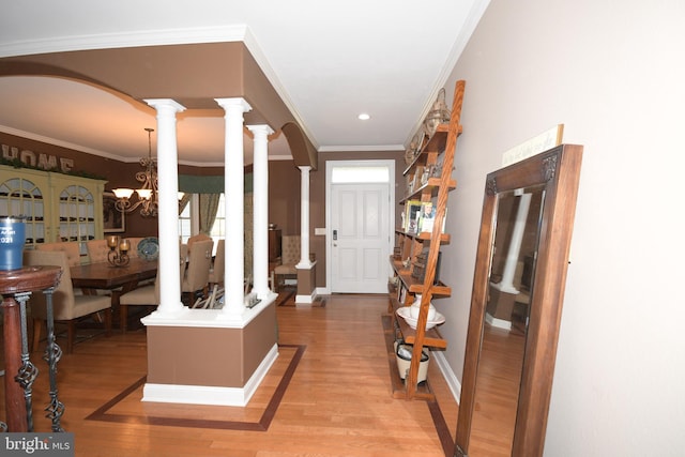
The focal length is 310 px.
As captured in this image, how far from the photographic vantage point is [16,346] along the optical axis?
1.08 metres

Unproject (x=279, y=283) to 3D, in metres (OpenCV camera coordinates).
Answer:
(-1.28, 1.12, 6.32)

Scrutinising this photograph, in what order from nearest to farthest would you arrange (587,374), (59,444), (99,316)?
(587,374), (59,444), (99,316)

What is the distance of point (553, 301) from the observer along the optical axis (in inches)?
41.4

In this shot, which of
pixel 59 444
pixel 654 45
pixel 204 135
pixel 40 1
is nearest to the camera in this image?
pixel 654 45

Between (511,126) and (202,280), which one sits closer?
(511,126)

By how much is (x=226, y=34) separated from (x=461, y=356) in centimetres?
284

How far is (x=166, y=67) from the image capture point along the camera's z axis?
2.16m

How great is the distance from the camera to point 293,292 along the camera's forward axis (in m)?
5.89

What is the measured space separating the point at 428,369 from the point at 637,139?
2.61 m

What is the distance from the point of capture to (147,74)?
2.18m

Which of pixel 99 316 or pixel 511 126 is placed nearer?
pixel 511 126

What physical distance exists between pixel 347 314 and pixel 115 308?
9.92 feet

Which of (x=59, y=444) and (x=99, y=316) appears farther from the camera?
(x=99, y=316)

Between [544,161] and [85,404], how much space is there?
3.27 m

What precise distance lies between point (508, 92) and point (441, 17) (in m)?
0.81

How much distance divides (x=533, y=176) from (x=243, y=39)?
6.63 ft

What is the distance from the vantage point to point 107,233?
6.21 meters

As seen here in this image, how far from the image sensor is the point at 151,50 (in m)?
2.18

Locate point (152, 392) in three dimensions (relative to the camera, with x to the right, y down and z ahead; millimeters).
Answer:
(-1435, 1237, 2332)

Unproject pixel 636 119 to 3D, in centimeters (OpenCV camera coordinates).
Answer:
(83, -31, 87)

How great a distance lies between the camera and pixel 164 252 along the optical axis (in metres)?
2.30

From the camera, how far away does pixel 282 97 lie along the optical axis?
312 centimetres
